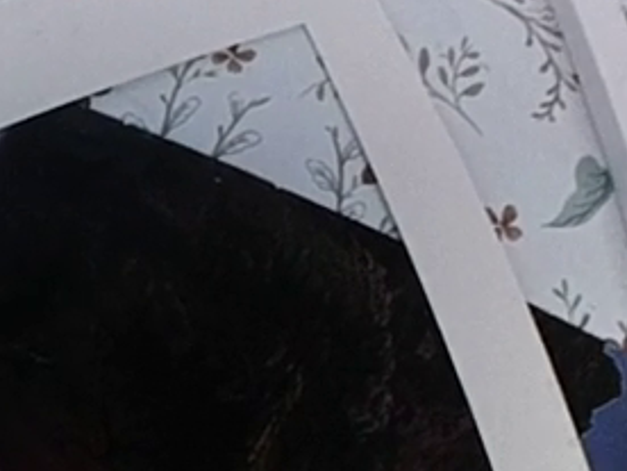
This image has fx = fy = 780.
is the camera less than 10 centimetres away from the spot at x=541, y=422
Yes or no? No
The spot at x=378, y=281 is less than 14 centimetres from camera, true? Yes or no? No
Is the spot at x=260, y=98 further back in the scene than the spot at x=462, y=417? Yes or no? Yes
Please report the distance between the lens and the spot at x=53, y=153. A rough figure will do. Don't use digits. Twenty-two centimetres
How far off is the spot at x=17, y=185 from whoever took this picture? A rough figure will do. Don't use digits. Twenty-one centimetres
For this image, determine the depth of the spot at x=19, y=301. A rough figure will do. Don't use digits. Twenty centimetres
